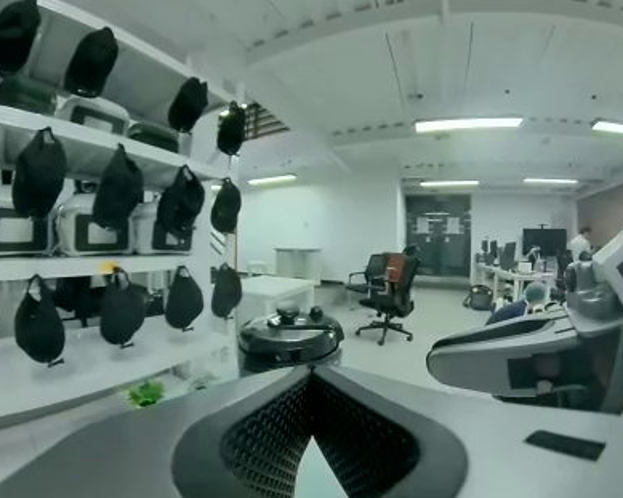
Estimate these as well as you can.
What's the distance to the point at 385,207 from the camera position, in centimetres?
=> About 464.0 centimetres.
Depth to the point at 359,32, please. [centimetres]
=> About 145.5 centimetres.
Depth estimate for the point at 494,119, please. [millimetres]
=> About 2036 millimetres.
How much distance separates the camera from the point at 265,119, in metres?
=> About 4.381 metres.
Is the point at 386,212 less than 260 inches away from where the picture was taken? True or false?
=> True.
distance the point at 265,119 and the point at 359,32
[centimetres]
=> About 332.2 centimetres.
